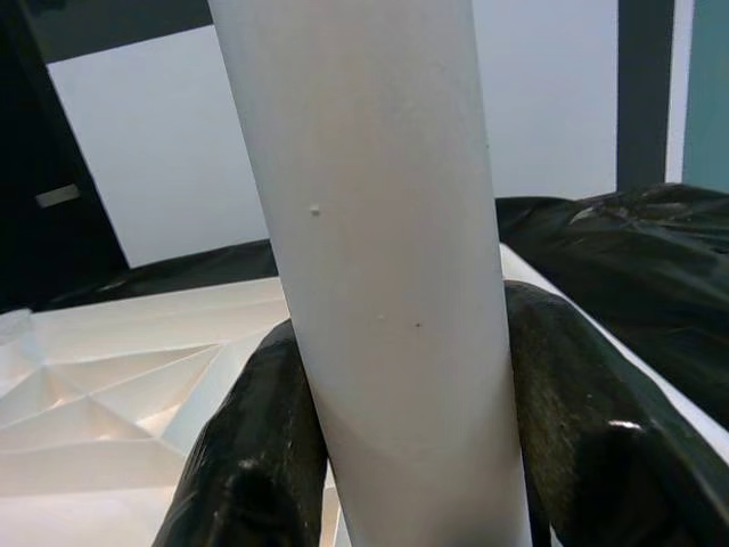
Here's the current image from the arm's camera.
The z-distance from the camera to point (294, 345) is 7.4 cm.
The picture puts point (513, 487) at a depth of 7.3 cm.
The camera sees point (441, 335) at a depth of 6.2 cm.
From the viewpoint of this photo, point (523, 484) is 7.5 cm away.
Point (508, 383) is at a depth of 7.1 cm.
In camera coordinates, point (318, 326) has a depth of 6.5 cm.
